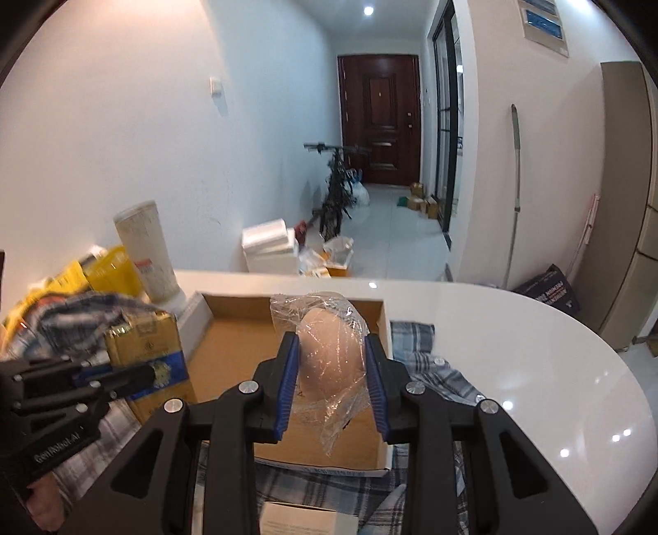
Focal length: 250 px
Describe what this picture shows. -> Black gripper jaws with blue inner pads are positioned around a clear plastic bag holding a rounded pinkish-tan item, above an open cardboard box on a cluttered white table, with a hallway and a bike behind.
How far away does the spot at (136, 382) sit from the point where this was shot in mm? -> 117
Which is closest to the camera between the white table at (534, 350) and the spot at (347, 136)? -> white table at (534, 350)
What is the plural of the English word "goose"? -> Geese
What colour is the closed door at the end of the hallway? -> Dark reddish brown
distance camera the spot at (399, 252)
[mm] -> 1998
